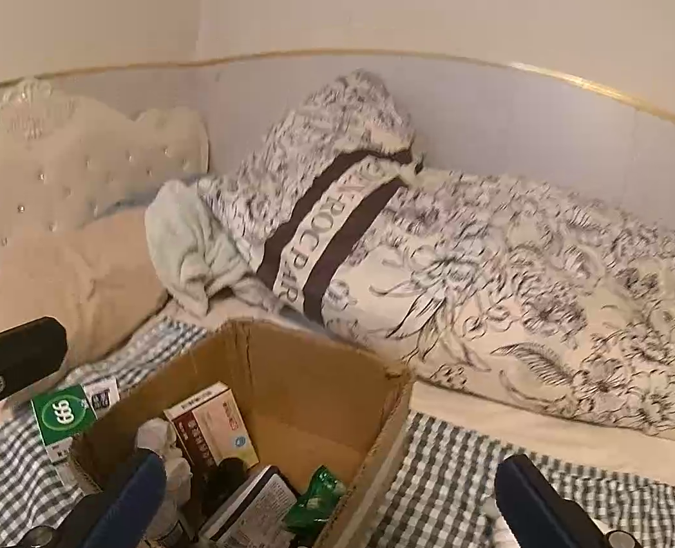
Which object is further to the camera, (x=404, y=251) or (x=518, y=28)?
(x=518, y=28)

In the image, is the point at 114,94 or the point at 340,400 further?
the point at 114,94

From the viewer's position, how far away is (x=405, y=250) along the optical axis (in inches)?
23.45

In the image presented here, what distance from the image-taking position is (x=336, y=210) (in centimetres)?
63.0

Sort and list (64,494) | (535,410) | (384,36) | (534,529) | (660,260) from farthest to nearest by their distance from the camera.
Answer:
1. (384,36)
2. (660,260)
3. (535,410)
4. (64,494)
5. (534,529)

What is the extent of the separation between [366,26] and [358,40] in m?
0.06

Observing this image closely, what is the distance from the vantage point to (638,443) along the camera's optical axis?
17.90 inches

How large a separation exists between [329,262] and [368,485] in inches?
15.04

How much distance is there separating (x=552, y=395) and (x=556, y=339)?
0.08 meters

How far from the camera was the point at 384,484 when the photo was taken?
1.115 feet

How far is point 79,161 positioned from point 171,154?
16.72 inches

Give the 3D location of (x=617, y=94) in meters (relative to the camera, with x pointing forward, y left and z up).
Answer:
(0.885, -0.821, 0.577)

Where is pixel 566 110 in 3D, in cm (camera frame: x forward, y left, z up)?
(98.8, -67.9, 52.3)

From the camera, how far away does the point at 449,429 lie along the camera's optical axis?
1.630ft

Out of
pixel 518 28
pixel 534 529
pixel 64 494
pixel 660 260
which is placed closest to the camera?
pixel 534 529

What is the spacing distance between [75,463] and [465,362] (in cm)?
49.9

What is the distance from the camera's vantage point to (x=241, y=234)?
0.69 m

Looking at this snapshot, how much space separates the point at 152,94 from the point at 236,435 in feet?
5.17

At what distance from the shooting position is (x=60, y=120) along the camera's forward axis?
1069 millimetres

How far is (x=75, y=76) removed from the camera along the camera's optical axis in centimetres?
111.6

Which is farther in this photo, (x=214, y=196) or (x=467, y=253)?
(x=214, y=196)

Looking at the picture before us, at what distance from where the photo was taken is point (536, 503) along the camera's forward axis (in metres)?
0.08

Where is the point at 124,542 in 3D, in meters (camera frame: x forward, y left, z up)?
(0.068, 0.051, -0.061)
